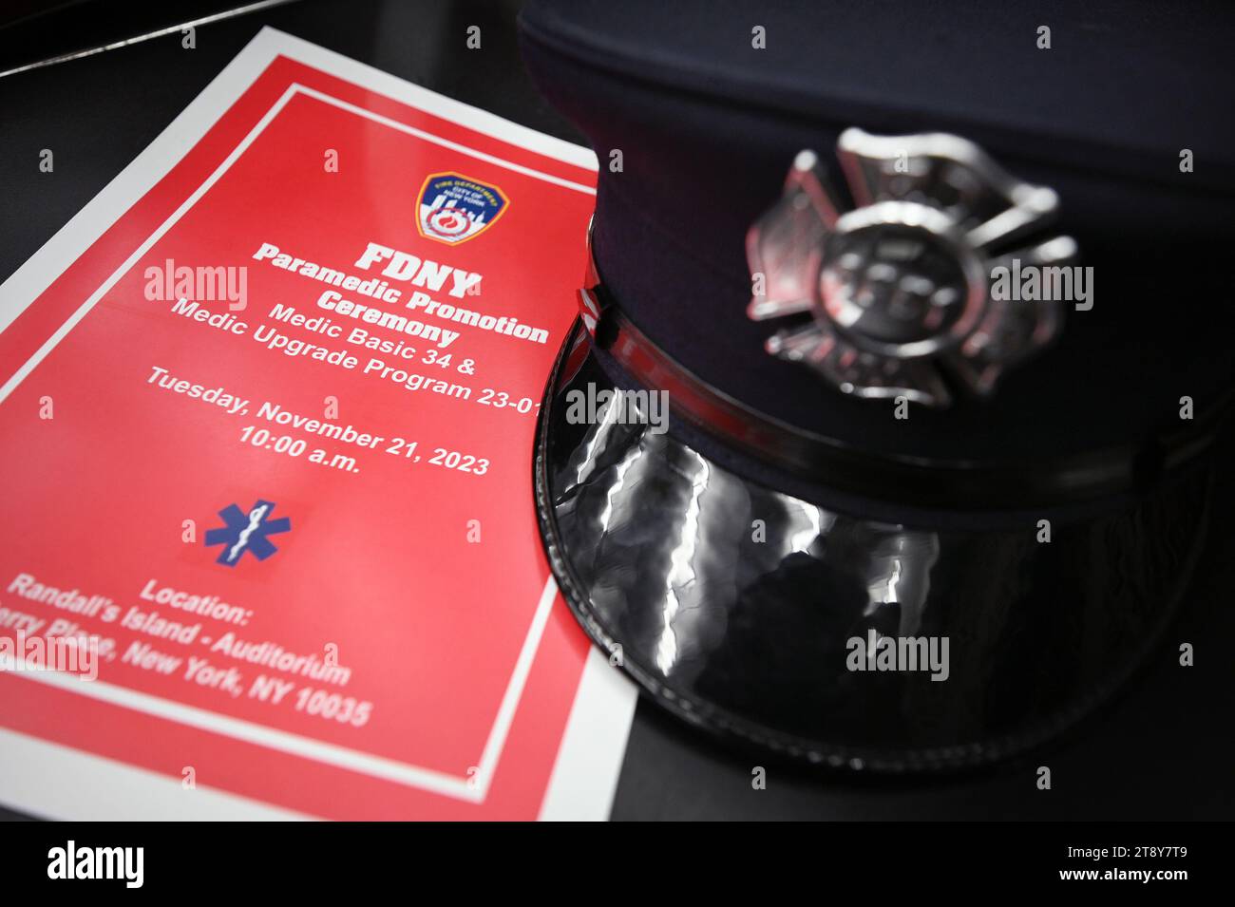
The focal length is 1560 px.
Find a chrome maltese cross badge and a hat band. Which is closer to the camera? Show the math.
Chrome maltese cross badge: pixel (904, 267), depth ≈ 31.0 cm
Hat band: pixel (884, 466), depth ≈ 36.3 cm
Compare the depths: 31.0 < 36.3
Closer to the camera: chrome maltese cross badge
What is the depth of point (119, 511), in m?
0.41
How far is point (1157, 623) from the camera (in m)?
0.42
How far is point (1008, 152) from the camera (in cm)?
30.9
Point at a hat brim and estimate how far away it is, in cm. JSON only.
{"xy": [840, 581], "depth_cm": 38.8}
